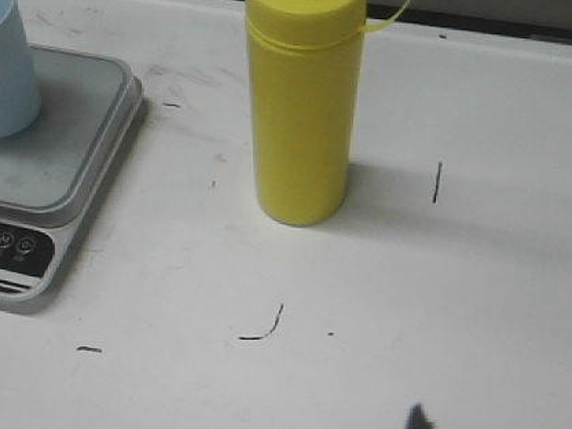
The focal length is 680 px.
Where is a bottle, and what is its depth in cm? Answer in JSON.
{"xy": [304, 28], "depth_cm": 32.9}
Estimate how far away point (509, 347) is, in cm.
41.5
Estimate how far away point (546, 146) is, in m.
0.501
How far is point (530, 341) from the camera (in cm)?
41.7
